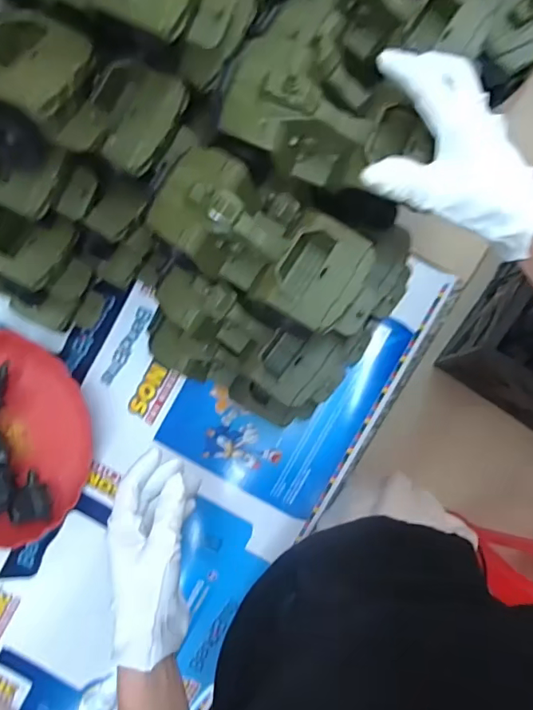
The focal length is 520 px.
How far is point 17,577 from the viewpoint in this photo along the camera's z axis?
0.582 m

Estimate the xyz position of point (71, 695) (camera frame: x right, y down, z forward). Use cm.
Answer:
(-23.9, 41.7, 56.4)

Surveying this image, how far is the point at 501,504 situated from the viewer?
51.90 inches

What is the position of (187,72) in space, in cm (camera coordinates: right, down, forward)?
(-6.2, -21.5, 44.7)

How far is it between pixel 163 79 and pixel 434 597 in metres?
0.453

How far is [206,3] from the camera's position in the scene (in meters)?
0.395

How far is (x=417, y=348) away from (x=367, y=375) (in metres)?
0.063

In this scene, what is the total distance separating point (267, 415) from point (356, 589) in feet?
0.655

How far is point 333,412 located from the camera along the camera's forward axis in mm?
597

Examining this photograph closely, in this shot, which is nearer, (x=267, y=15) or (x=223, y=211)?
(x=223, y=211)

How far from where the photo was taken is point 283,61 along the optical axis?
1.387ft

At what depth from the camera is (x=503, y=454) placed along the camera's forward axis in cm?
132.4

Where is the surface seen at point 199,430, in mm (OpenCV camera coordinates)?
(-79, 93, 598)

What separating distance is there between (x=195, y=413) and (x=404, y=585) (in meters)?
0.307

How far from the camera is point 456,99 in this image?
0.397 m

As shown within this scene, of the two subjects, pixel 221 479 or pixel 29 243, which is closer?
pixel 29 243

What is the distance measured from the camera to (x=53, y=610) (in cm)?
58.0

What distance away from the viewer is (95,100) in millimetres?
430

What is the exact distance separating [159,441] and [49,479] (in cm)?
13.9

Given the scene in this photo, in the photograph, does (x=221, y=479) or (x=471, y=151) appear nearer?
(x=471, y=151)

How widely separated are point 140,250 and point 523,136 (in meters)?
0.448

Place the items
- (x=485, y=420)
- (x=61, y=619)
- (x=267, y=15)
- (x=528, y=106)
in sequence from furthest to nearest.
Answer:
(x=485, y=420) → (x=528, y=106) → (x=61, y=619) → (x=267, y=15)

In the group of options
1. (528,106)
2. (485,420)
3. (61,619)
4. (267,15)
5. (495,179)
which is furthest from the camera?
(485,420)
